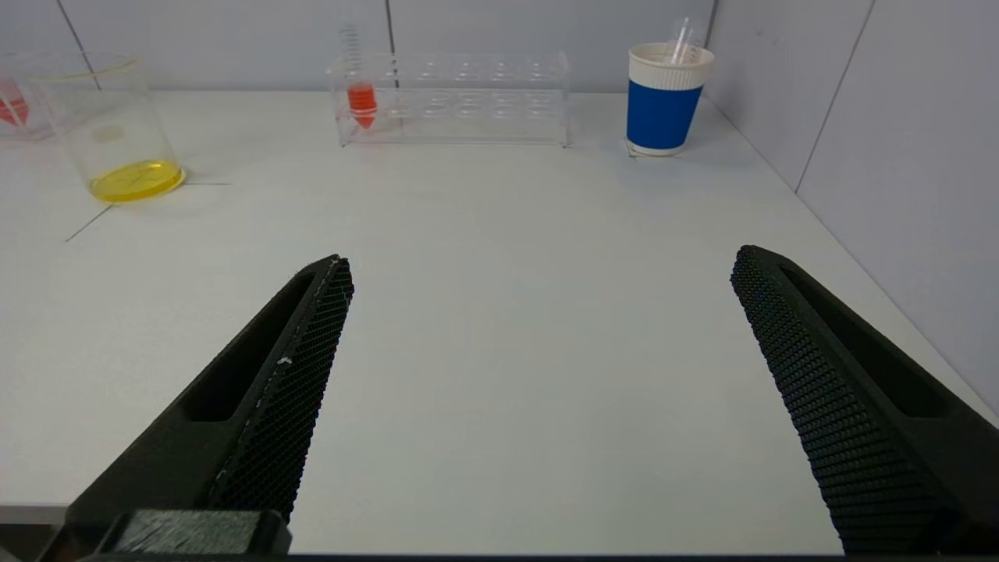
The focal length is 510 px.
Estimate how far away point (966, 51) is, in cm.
28.6
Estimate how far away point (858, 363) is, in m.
0.085
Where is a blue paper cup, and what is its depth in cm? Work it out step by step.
Position in the image: (664, 83)
Opposite edges: (667, 155), (672, 43)
Apparent size = √((672 - 667)² + (155 - 43)²) = 112 px
True size ≈ 10.8 cm
Distance from the camera = focal length · true size / apparent size = 510 · 10.8 / 112 = 49.2 cm
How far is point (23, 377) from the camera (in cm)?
28.2
